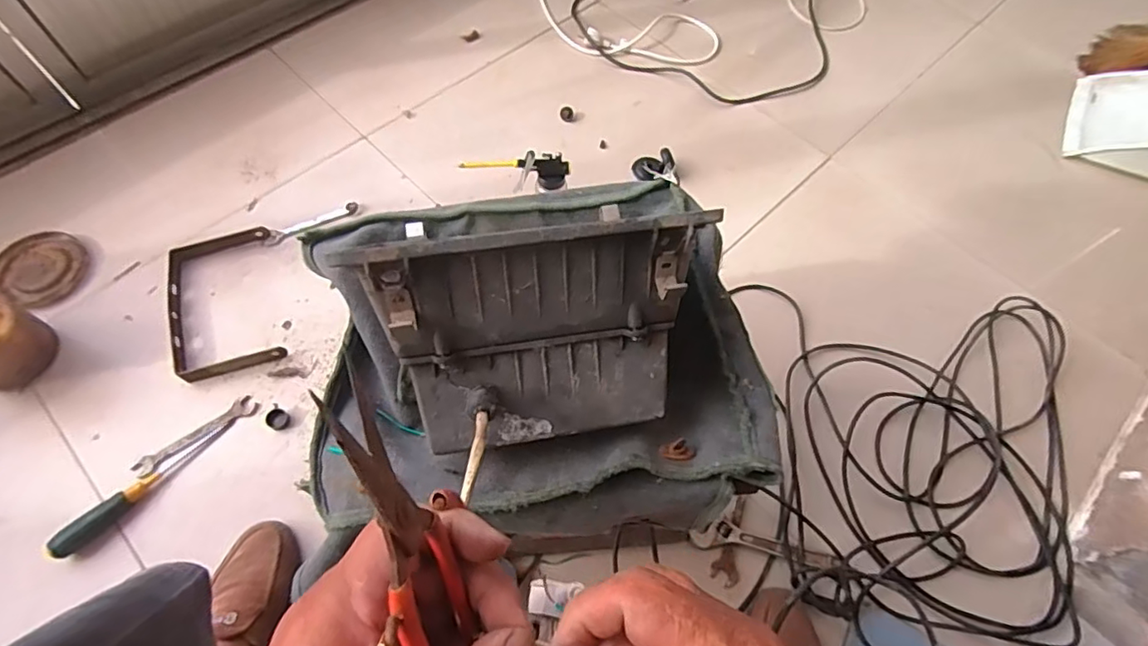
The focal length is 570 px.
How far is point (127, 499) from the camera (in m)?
0.737
